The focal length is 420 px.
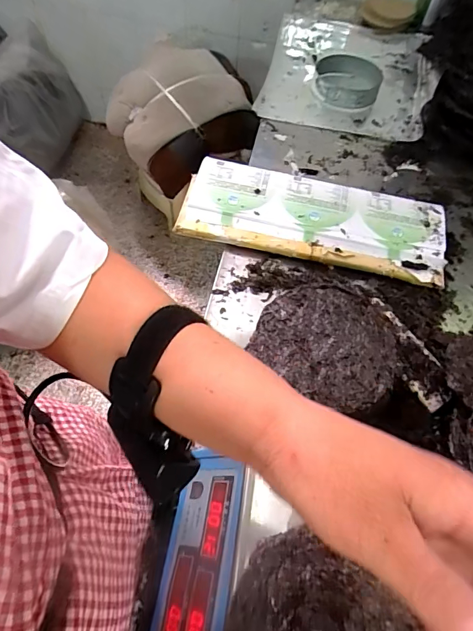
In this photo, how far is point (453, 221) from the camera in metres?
0.885

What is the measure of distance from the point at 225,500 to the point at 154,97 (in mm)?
1304

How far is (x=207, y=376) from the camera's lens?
213mm

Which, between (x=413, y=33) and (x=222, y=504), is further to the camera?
(x=413, y=33)

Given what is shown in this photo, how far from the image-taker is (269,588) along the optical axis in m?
0.360

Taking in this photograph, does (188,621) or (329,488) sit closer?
(329,488)

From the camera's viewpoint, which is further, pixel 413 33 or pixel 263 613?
pixel 413 33

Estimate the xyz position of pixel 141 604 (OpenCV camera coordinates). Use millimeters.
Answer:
(-115, 349, 511)

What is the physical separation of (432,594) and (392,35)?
159.2 centimetres

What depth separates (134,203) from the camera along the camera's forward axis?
1.990 meters

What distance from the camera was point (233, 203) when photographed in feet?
2.772

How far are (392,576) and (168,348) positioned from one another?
14.1 cm

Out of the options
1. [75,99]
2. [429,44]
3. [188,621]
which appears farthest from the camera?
[75,99]

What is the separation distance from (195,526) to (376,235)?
0.603 metres

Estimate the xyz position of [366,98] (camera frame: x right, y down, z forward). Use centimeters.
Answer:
(32.9, -55.2, 107.4)

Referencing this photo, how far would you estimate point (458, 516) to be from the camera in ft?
0.526

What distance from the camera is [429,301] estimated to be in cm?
77.0

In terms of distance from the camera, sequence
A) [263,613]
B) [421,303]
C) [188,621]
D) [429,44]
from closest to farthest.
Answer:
1. [263,613]
2. [188,621]
3. [421,303]
4. [429,44]

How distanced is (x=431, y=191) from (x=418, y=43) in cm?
67.5

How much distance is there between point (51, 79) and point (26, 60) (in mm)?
115

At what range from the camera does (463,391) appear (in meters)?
0.585

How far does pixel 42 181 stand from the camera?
0.886ft

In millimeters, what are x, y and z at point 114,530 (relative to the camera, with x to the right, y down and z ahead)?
(-104, 183, 359)
